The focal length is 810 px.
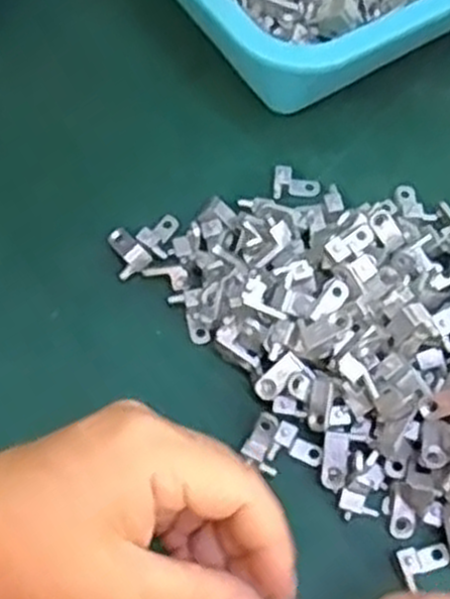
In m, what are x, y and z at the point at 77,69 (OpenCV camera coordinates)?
(-0.077, -0.119, 0.420)

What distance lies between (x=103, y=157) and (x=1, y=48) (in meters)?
0.090

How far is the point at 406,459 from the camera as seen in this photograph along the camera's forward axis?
322mm

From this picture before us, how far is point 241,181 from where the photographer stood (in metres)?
0.393

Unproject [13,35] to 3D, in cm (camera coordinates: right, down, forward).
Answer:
(-11.2, -13.9, 42.8)

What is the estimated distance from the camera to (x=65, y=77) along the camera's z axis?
0.416 meters

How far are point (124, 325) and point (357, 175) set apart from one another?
14.0cm

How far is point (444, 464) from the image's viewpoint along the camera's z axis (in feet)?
1.025

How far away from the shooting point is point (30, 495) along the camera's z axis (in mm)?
236

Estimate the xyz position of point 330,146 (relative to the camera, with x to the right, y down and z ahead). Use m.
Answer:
(0.053, -0.077, 0.408)

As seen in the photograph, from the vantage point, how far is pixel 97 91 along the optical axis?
0.414 m

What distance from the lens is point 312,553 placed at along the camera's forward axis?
1.062 ft

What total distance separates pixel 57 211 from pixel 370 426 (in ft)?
0.575

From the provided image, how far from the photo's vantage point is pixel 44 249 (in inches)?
14.65

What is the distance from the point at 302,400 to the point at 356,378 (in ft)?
0.085

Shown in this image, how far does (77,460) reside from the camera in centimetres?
24.2
